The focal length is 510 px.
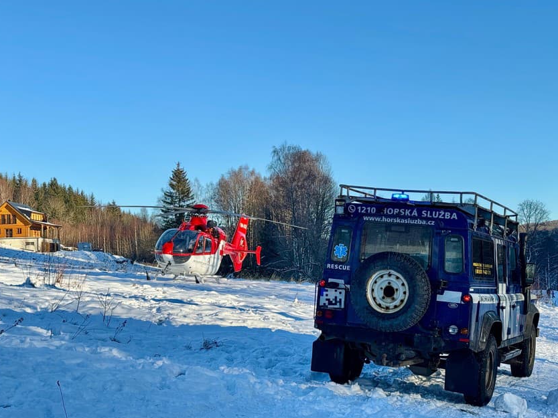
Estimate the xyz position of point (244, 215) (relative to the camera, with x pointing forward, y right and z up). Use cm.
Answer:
(2148, -143, -28)

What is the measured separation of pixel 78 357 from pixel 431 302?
474 centimetres

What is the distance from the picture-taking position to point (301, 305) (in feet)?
57.3

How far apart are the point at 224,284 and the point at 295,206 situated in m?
26.1

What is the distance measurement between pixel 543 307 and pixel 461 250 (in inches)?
878

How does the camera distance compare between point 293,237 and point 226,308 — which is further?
point 293,237

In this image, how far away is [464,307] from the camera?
662cm

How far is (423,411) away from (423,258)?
1.95 m

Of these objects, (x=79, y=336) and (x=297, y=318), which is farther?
(x=297, y=318)

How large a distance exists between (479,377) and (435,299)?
43.8 inches

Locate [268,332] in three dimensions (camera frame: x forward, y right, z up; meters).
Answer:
(11.72, -0.24, -2.82)

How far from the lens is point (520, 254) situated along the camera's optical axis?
31.7 ft

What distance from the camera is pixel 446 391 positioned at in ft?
25.4

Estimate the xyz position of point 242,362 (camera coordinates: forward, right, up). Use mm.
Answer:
(8609, -606, -2573)

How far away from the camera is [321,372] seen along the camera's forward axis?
8056 millimetres

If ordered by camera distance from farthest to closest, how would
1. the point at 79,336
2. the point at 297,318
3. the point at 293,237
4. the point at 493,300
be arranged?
1. the point at 293,237
2. the point at 297,318
3. the point at 79,336
4. the point at 493,300

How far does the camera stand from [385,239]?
727 centimetres

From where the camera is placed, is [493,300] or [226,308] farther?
[226,308]

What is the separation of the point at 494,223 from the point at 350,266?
273 centimetres

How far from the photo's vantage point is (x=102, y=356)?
7.37 m

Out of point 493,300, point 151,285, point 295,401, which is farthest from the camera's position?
point 151,285

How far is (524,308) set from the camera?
948cm

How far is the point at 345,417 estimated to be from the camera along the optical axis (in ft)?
18.6
